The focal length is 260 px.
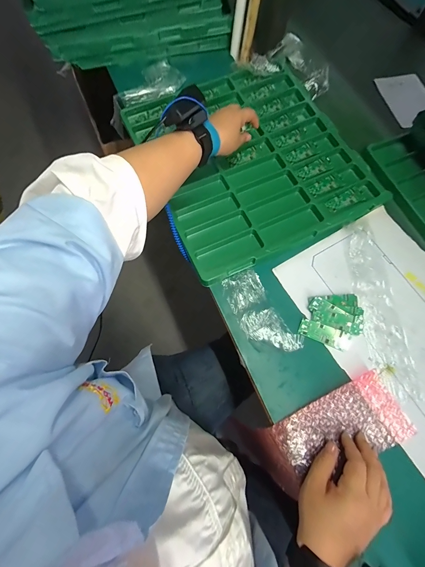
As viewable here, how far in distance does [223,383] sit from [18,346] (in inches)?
17.57

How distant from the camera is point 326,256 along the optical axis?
0.447 m

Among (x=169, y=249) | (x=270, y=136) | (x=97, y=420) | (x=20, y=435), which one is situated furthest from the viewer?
(x=169, y=249)

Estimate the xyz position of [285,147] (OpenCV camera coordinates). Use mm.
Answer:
(142, -264, 513)

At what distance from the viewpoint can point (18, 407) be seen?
147 mm

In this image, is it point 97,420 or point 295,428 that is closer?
point 97,420

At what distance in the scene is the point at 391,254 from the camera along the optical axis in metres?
0.454

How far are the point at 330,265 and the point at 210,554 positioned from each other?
391 millimetres

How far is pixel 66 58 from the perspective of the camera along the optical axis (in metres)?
0.554

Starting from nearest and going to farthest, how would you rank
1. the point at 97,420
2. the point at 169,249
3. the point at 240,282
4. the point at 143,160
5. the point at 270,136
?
the point at 97,420 < the point at 143,160 < the point at 240,282 < the point at 270,136 < the point at 169,249

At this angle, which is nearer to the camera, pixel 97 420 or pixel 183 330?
pixel 97 420

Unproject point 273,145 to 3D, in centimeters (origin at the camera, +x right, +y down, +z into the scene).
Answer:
(11.7, -26.5, 50.7)

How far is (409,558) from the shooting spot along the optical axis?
0.320 m

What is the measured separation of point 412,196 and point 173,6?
0.588 m

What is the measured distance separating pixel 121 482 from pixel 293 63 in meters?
0.783

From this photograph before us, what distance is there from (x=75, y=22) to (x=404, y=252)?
74.0cm

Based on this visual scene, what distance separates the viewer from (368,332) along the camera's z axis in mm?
405

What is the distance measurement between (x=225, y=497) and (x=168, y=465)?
0.244ft

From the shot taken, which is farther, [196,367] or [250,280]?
[196,367]

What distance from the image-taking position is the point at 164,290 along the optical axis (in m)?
1.015

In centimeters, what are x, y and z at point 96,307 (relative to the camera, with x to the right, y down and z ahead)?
(-10.7, 2.2, 24.5)

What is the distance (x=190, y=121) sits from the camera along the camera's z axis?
14.22 inches

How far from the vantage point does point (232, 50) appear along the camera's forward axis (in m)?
0.585
